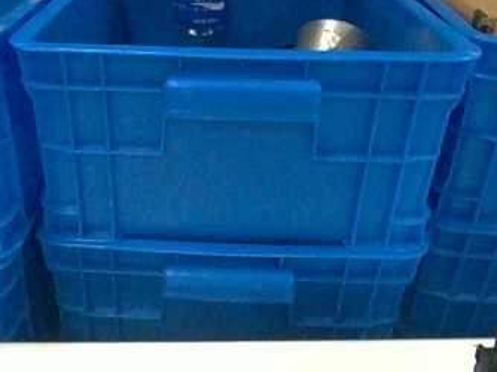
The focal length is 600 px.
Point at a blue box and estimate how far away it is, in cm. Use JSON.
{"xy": [243, 142], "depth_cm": 42.0}
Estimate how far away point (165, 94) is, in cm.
38.9
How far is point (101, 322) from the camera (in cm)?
51.5
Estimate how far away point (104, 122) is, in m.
0.41
